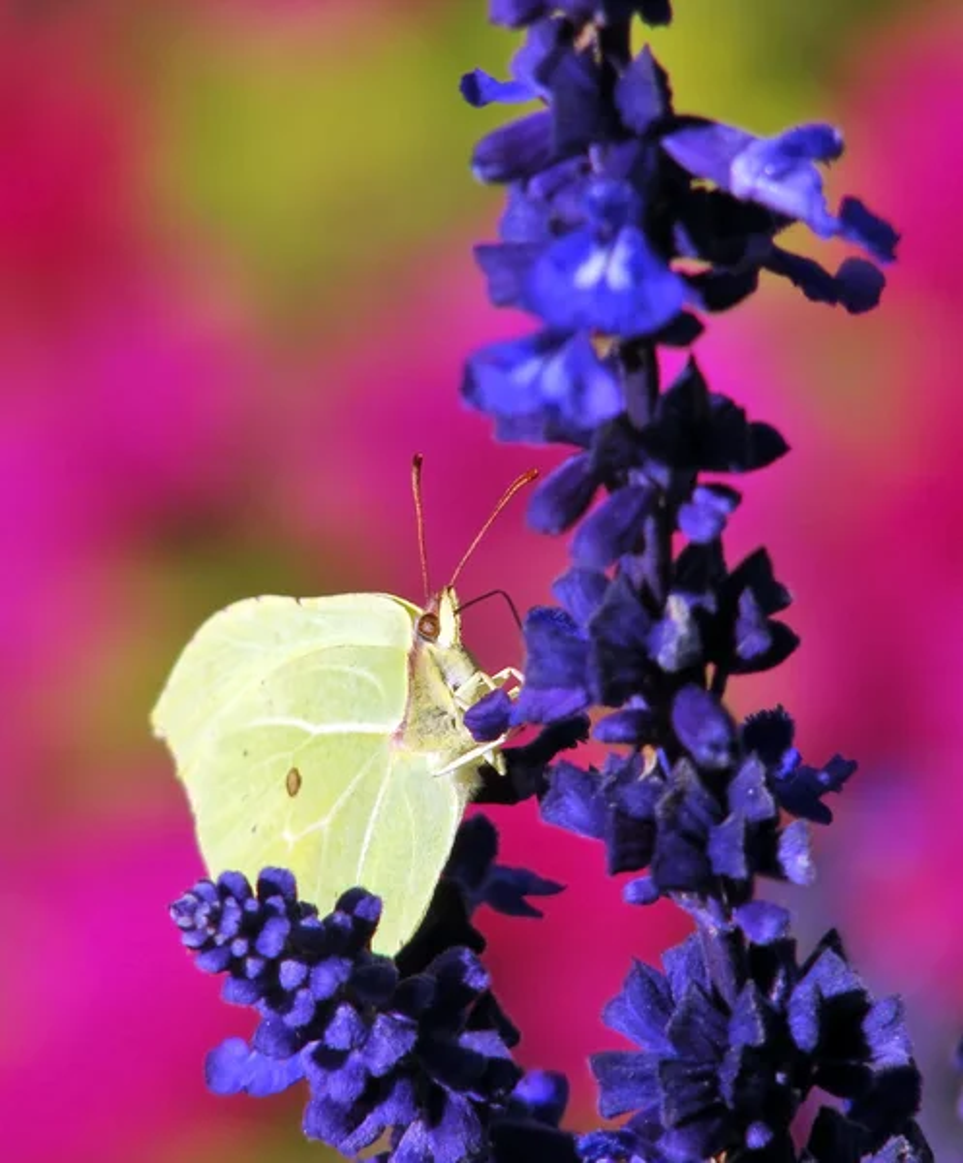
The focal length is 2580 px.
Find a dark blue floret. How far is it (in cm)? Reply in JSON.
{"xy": [543, 388], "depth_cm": 24.5}
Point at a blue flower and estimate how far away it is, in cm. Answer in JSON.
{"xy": [353, 1020], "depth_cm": 28.3}
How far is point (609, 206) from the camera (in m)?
0.25
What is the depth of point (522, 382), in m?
0.25
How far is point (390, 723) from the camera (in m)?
0.41
